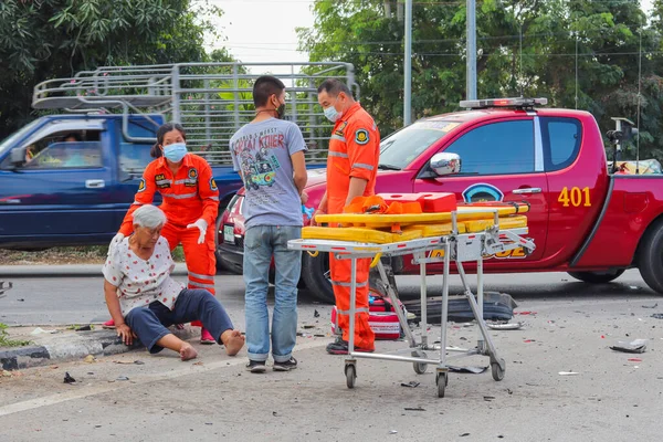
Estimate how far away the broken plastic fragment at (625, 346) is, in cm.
747.1
